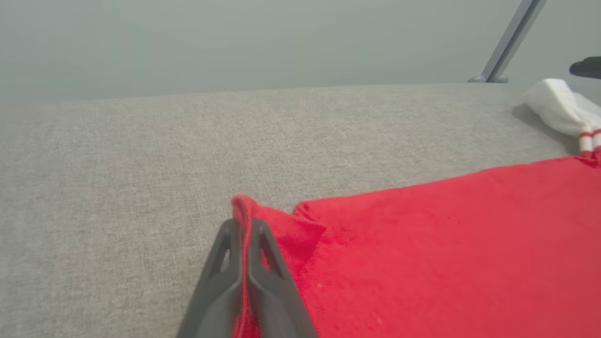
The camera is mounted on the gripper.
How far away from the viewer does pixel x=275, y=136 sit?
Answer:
20.3 centimetres.
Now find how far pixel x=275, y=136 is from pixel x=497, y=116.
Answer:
18.1 centimetres.
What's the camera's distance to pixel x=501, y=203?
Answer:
17.2 centimetres.
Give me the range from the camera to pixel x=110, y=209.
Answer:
13.3 centimetres.
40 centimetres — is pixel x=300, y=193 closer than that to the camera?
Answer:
Yes.
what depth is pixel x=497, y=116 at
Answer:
27.7 centimetres.
